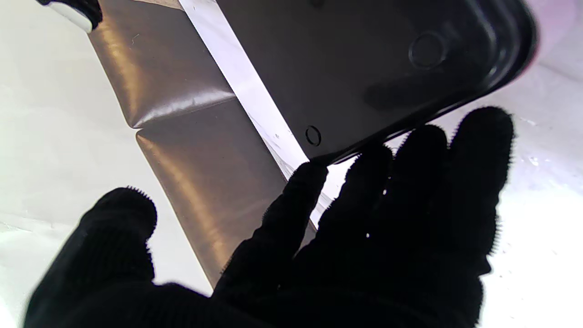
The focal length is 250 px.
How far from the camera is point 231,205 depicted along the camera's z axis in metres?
0.395

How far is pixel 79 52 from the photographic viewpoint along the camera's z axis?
0.386m

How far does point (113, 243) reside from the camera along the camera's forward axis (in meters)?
0.061

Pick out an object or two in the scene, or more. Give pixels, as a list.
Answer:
- black tissue box (365, 58)

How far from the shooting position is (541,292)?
171 millimetres

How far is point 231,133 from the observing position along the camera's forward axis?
1.445 feet

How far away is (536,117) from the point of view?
0.438 ft

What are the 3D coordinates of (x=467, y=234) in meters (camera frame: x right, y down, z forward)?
(0.044, 0.016, 0.060)

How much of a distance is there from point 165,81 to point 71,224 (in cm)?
25.7

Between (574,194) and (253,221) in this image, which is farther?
(253,221)

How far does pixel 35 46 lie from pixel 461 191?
1.800 ft

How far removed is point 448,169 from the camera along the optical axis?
0.069 m

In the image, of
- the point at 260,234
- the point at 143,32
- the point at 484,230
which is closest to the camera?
the point at 484,230

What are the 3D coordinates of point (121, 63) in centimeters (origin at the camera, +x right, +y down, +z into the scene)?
(-27.7, -17.4, 40.7)

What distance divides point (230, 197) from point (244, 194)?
0.024m

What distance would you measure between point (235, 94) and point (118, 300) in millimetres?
454

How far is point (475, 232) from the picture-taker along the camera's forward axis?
0.060m

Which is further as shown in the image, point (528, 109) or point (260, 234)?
point (528, 109)
